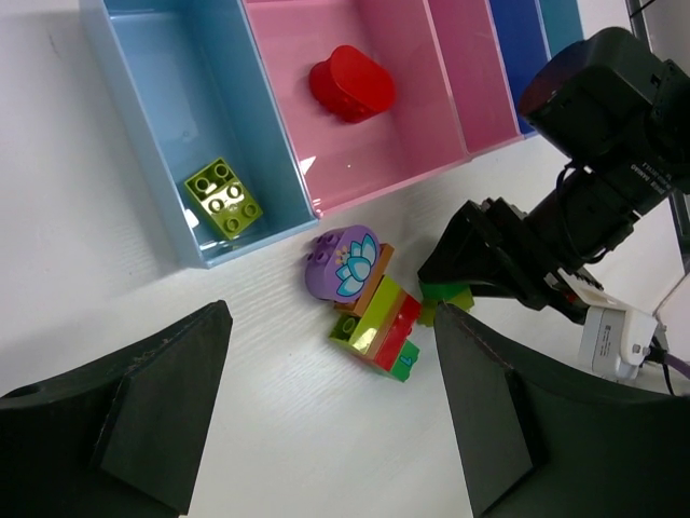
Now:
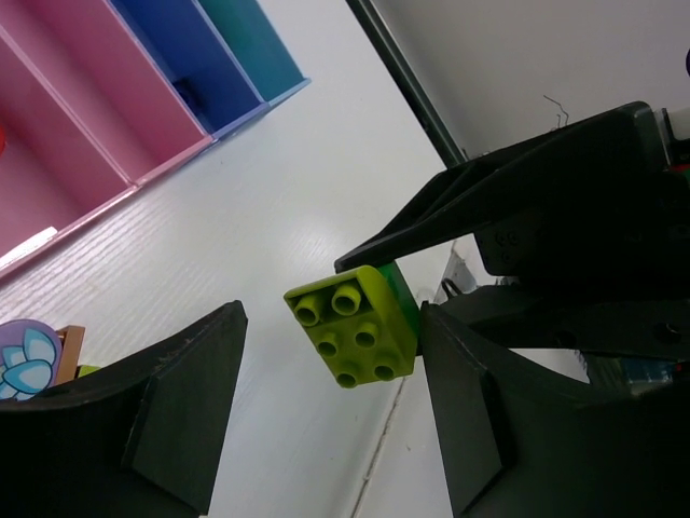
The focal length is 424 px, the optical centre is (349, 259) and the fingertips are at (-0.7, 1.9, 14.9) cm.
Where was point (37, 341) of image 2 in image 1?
[369, 245]
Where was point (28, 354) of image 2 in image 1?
[362, 252]
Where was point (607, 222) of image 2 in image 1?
out of view
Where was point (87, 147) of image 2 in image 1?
[448, 120]
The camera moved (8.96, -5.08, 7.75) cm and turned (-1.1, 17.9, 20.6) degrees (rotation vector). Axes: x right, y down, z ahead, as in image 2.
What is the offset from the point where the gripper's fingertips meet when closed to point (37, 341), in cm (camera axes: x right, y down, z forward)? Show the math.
In image 1: (369, 245)
Lens distortion: small
Without the rotation = (369, 245) rotated by (1.1, -17.9, -20.6) degrees = (229, 254)
Parallax in x = 229 − 37 = 192 px
Pixels from centre = 229 − 349 = -120 px
Depth = (focal length × move right − pixels from centre × move ahead) / parallax = (424 × 8.96 − (-120) × 7.75) / 192 = (3799.04 − (-930)) / 192 = 4729.04 / 192 = 24.6 cm
Right of the camera ≈ -18.4 cm
Down from the camera ≈ 4.8 cm
From the fingertips = (right, down, depth) − fingertips = (-18.4, 4.8, 24.6) − (-0.7, 1.9, 14.9) = (-17.7, 2.9, 9.7) cm
Between the fingers? no
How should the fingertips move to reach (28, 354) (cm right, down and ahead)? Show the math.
In image 1: (362, 252)
Lens distortion: small
Without the rotation = (362, 252) rotated by (1.1, -17.9, -20.6) degrees = (224, 264)
Parallax in x = 224 − 28 = 196 px
Pixels from centre = 224 − 349 = -125 px
Depth = (focal length × move right − pixels from centre × move ahead) / parallax = (424 × 8.96 − (-125) × 7.75) / 196 = (3799.04 − (-968.75)) / 196 = 4767.79 / 196 = 24.3 cm
Right of the camera ≈ -18.6 cm
Down from the camera ≈ 5.5 cm
From the fingertips = (right, down, depth) − fingertips = (-18.6, 5.5, 24.3) − (-0.7, 1.9, 14.9) = (-17.9, 3.6, 9.4) cm
Between the fingers? no
